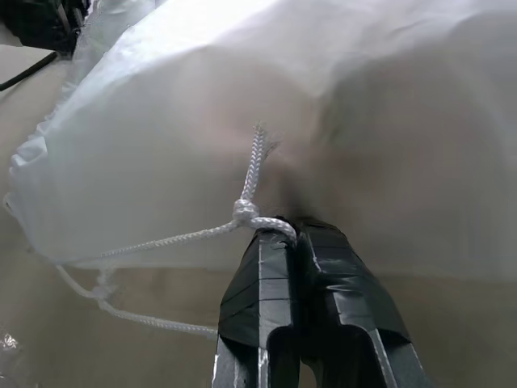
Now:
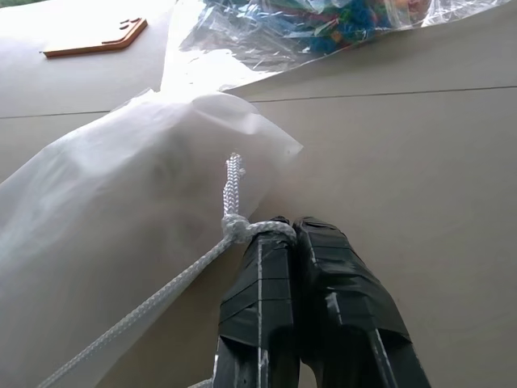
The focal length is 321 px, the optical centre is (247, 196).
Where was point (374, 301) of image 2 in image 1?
on the gripper
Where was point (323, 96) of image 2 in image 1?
out of view
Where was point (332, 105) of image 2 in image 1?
out of view
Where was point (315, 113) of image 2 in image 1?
out of view
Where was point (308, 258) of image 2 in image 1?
on the gripper
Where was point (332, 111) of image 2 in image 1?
out of view
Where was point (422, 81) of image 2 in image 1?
out of view
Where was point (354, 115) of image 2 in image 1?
out of view
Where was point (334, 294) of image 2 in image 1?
on the gripper
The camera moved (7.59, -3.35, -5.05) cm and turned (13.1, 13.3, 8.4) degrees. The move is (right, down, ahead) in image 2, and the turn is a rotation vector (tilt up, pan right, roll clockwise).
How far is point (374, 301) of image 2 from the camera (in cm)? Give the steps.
Match in image 1: it moves with the camera, so can't triangulate
Depth by eye: about 6.2 cm
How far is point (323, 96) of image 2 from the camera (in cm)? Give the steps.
Match in image 1: out of view, so can't triangulate
Depth by eye: about 23.6 cm
